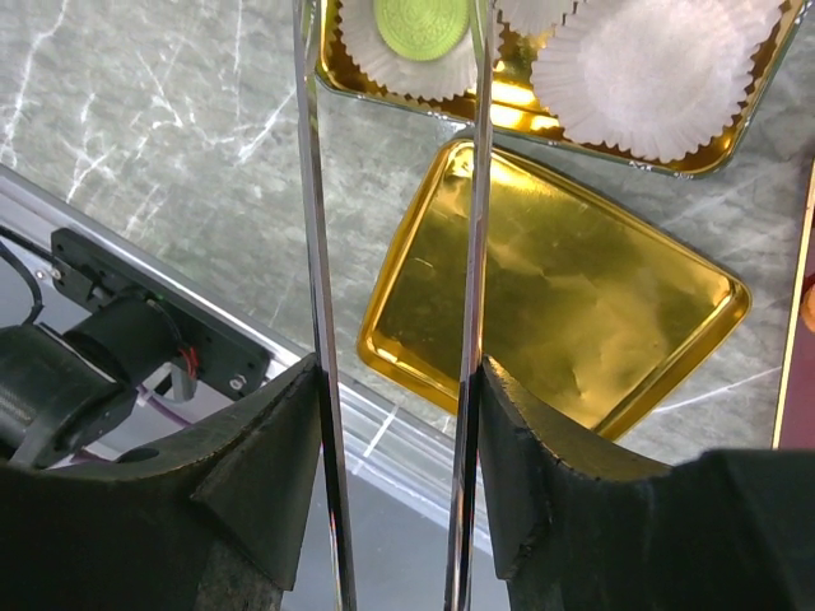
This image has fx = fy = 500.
> left or right for the tray seen at [604, 312]
Right
> By how much should the gripper move forward to bring its tips level with the tray seen at [604, 312], in inches?
3.8in
